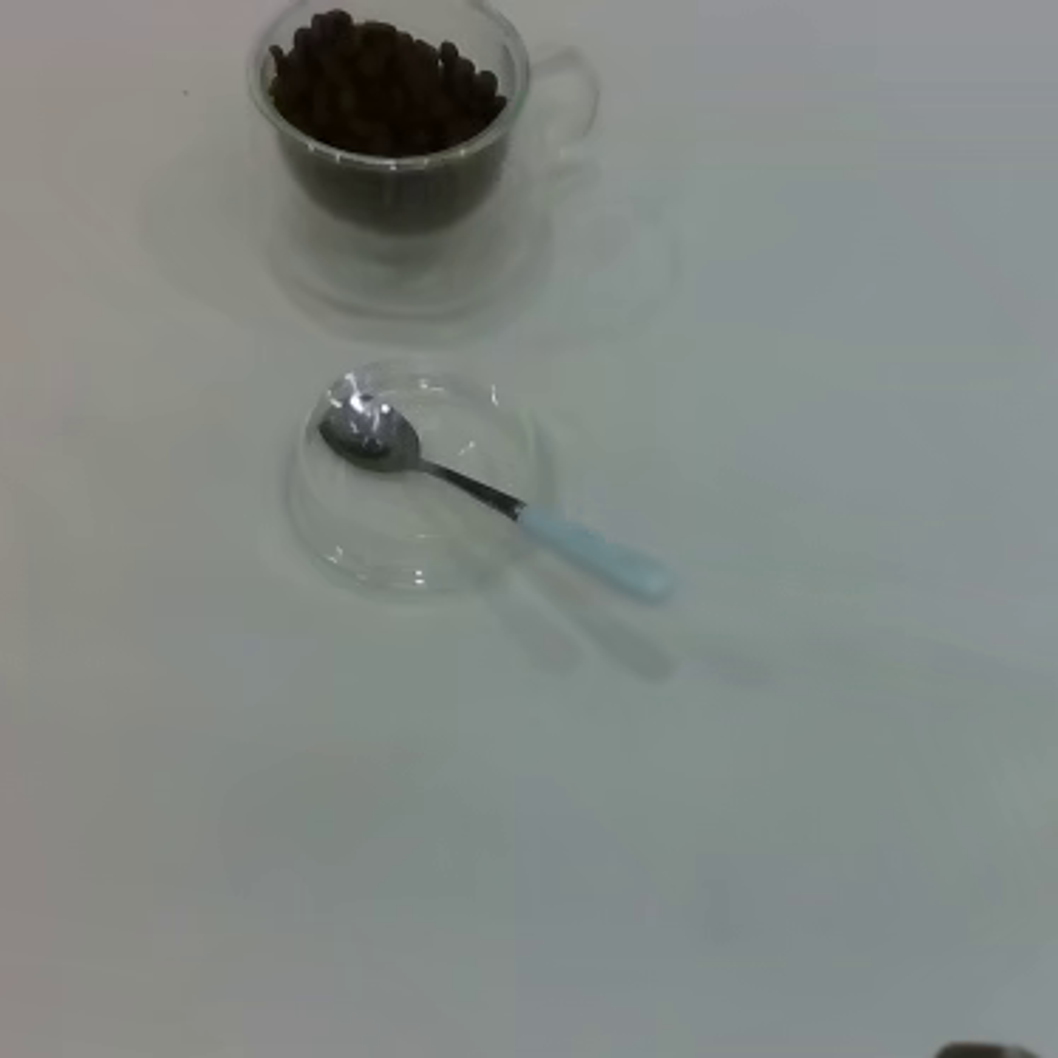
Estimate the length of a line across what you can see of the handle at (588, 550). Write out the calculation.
Physical span: about 5.4 cm
Opposite edges: (519, 516), (668, 590)
Span in the image = sqrt((668 - 519)^2 + (590 - 516)^2) = 166 px
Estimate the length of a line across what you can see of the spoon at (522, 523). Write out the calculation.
Physical span: about 12.3 cm
Opposite edges: (332, 411), (654, 601)
Span in the image = sqrt((654 - 332)^2 + (601 - 411)^2) = 374 px
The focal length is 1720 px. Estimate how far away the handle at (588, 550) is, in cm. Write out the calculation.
Distance from the camera = focal length * physical span / span in the image = 1720 * 5.4 / 166 = 56.0 cm
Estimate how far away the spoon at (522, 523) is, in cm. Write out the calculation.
Distance from the camera = focal length * physical span / span in the image = 1720 * 12.3 / 374 = 56.6 cm
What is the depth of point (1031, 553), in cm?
57.1
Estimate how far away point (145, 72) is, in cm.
64.0
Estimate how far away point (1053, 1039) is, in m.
0.49
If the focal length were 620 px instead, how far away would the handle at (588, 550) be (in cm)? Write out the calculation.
Distance from the camera = focal length * physical span / span in the image = 620 * 5.4 / 166 = 20.2 cm
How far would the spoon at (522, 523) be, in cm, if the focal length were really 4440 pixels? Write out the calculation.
Distance from the camera = focal length * physical span / span in the image = 4440 * 12.3 / 374 = 146.0 cm
